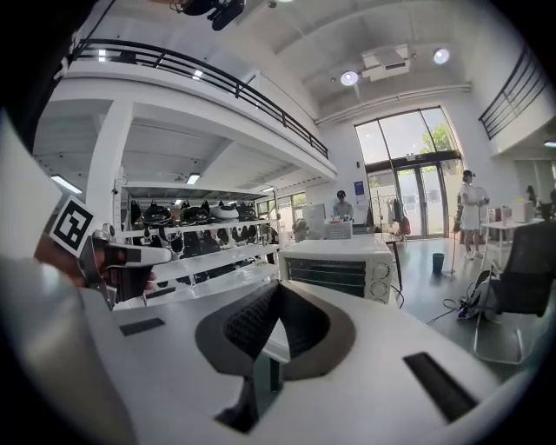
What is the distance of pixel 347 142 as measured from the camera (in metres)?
4.257

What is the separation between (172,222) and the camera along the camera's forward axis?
3.684ft

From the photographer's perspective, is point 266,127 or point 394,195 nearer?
point 266,127

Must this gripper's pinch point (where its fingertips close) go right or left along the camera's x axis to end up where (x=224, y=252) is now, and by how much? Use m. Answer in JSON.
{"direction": "left", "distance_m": 0.817}

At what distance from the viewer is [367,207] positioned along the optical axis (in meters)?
3.983

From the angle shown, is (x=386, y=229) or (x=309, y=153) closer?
(x=309, y=153)

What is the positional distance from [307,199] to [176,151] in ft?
15.401

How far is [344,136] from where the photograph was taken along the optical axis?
4309 millimetres

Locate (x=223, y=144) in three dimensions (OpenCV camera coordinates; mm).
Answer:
(-1007, -1264, 2054)

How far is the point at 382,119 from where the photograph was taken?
11.266ft

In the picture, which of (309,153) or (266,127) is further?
(309,153)

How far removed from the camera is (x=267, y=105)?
2379mm

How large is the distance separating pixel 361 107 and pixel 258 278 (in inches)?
234.23

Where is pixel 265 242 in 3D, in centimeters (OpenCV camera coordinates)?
(-24.9, 43.2, 213.5)

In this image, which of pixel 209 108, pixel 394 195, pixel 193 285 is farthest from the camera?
pixel 394 195

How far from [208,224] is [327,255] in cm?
136.4

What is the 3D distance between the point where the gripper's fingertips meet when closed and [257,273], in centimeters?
208.3

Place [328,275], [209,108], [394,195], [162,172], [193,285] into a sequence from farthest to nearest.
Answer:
[394,195], [162,172], [193,285], [209,108], [328,275]

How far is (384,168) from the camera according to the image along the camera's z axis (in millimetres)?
3646

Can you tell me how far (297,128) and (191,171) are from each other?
3024mm

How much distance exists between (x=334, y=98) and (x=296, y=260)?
6478 mm

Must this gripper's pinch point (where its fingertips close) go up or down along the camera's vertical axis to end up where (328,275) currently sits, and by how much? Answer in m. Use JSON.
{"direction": "down", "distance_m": 0.173}

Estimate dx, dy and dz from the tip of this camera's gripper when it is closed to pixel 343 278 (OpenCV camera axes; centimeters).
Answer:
(23.9, 17.7, 32.1)

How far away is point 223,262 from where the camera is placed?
53.99 inches

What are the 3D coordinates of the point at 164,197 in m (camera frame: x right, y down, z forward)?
(-1.521, -0.239, 1.383)

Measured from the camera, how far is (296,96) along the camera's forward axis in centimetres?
355.0

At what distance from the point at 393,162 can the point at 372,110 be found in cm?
210.1
